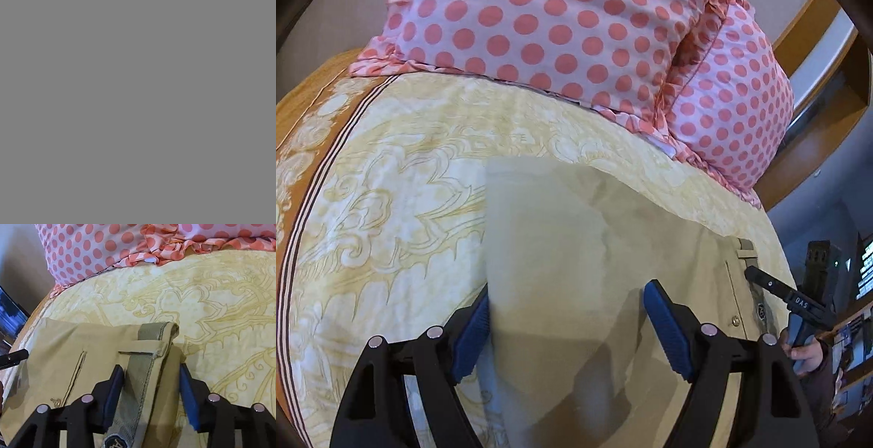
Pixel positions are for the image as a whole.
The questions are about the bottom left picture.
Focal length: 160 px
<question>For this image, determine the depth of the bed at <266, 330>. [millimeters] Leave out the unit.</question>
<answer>102</answer>
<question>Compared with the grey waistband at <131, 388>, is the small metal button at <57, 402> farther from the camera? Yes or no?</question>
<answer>yes</answer>
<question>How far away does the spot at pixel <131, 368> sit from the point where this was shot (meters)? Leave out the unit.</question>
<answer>0.120</answer>
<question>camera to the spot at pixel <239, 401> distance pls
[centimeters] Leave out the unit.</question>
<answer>8.6</answer>
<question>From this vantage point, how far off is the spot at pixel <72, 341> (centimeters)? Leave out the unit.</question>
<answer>19.7</answer>
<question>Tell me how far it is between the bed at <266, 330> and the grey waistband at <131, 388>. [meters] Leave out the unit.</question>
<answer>0.124</answer>
